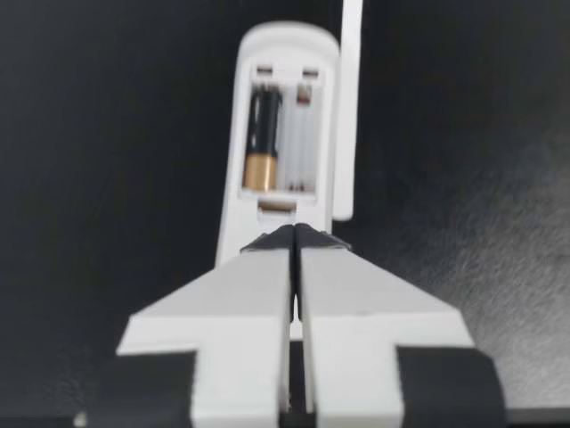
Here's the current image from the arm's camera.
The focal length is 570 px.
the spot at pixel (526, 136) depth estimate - 262 millimeters.
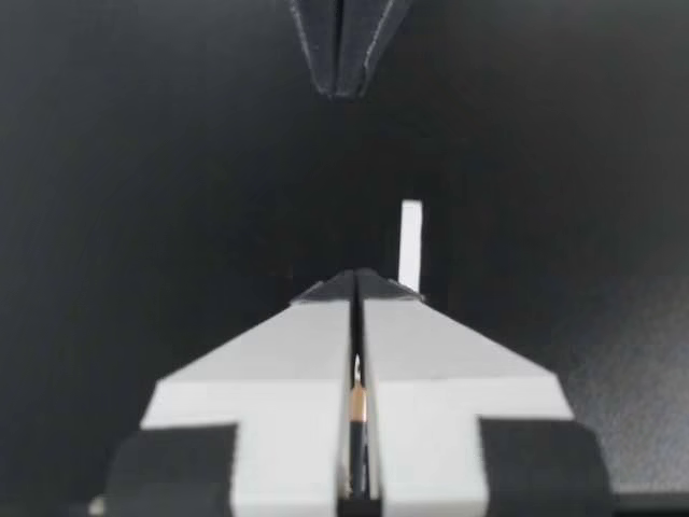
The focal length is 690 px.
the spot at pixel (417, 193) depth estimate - 335 millimeters.
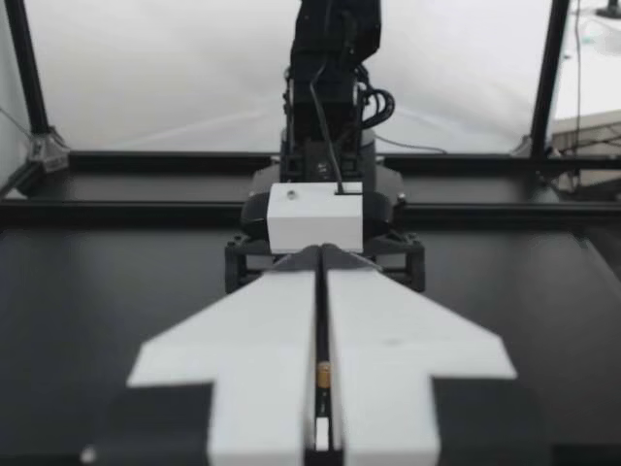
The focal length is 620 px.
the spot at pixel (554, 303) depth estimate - 620 millimeters.
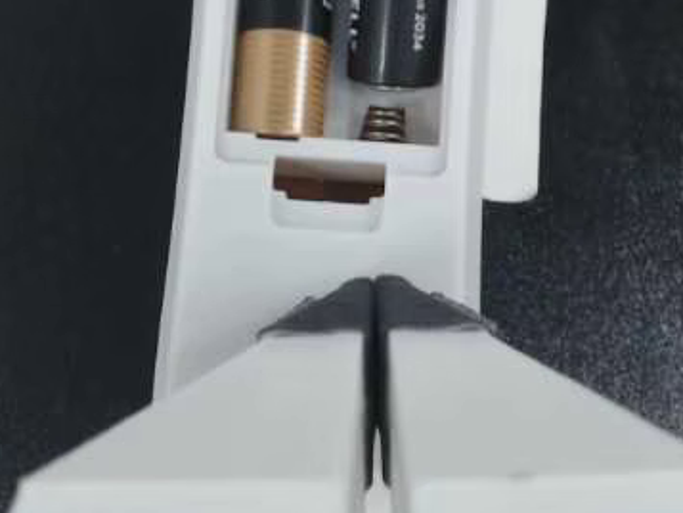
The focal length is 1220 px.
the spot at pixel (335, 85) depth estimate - 183 millimeters.
